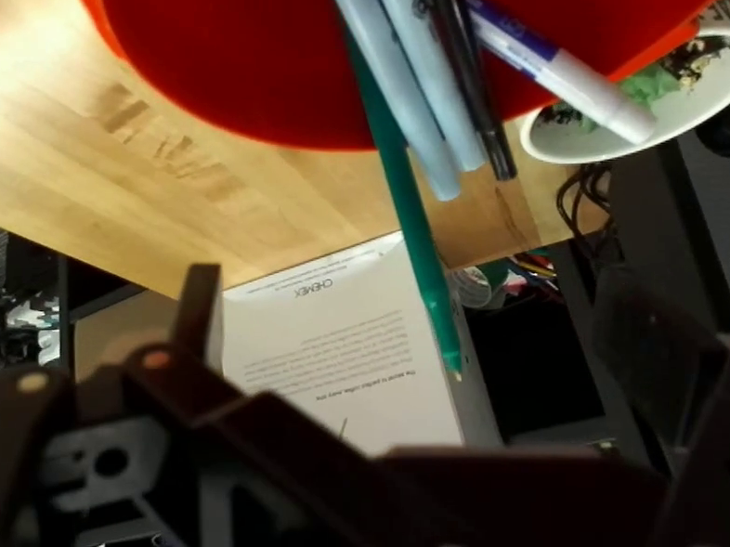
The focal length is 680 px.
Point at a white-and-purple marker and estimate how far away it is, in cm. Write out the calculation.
Position in the image: (581, 88)
Edge pixels: (469, 12), (651, 134)
Span in pixels = √((651 − 469)² + (134 − 12)²) = 219 px
Actual span ≈ 5.5 cm
Distance from the camera = focal length × actual span / span in pixels = 680 × 5.5 / 219 = 17.1 cm
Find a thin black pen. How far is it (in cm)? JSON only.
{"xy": [479, 97], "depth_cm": 17.3}
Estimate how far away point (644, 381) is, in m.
0.138
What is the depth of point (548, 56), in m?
0.168
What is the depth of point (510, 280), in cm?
97.2
